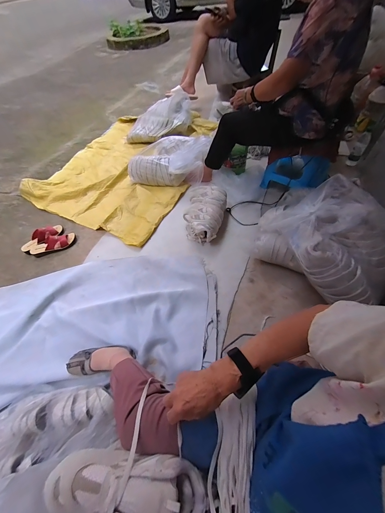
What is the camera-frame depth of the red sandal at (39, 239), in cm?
121.0
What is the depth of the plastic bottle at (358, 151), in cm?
143.8
